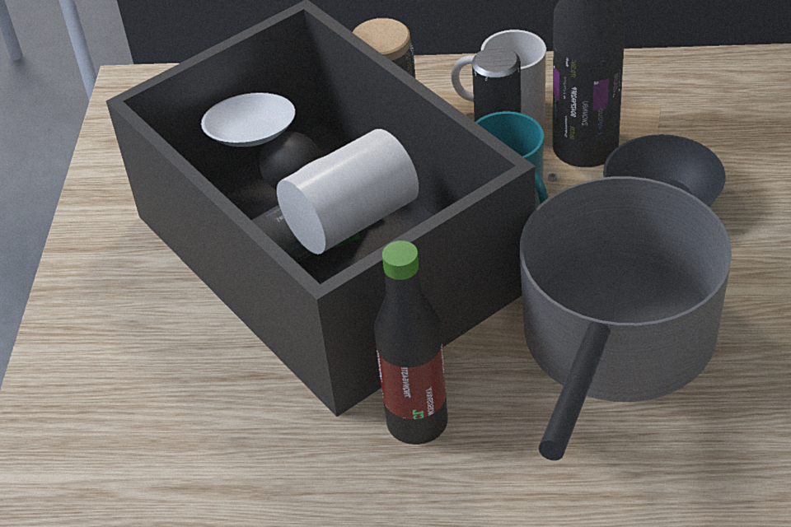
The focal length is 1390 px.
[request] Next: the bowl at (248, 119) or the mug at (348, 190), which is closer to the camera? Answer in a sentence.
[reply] Out of the bowl at (248, 119) and the mug at (348, 190), closest to the camera is the mug.
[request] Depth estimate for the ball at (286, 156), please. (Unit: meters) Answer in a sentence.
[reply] In camera coordinates, the ball at (286, 156) has a depth of 1.46 metres.
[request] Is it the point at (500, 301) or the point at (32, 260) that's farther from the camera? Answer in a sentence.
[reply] Of the point at (500, 301) and the point at (32, 260), the more distant from the viewpoint is the point at (32, 260).
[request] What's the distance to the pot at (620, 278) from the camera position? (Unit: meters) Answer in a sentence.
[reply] The camera sees the pot at (620, 278) at a depth of 1.45 metres.
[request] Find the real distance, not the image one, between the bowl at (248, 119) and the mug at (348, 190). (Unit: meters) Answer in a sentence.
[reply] The distance of the bowl at (248, 119) from the mug at (348, 190) is about 0.26 metres.
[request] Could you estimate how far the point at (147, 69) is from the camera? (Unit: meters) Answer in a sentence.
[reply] Relative to the camera, the point at (147, 69) sits at a depth of 1.77 metres.
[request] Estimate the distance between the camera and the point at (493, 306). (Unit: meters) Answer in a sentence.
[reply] The range from the camera to the point at (493, 306) is 1.42 metres.
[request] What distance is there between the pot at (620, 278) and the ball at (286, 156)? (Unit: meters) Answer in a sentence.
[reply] Measured point to point, the pot at (620, 278) and the ball at (286, 156) are 0.37 metres apart.
